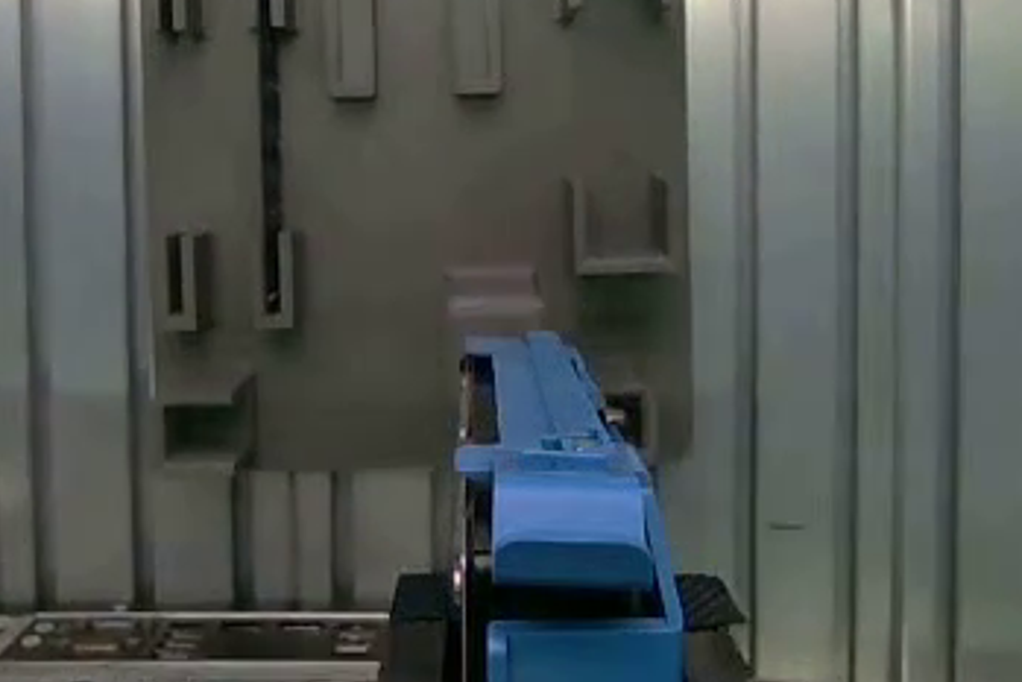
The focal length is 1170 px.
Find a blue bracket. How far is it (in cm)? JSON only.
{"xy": [584, 671], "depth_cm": 12.5}
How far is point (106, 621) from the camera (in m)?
0.441
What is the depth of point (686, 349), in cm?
44.8
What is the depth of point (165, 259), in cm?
43.0
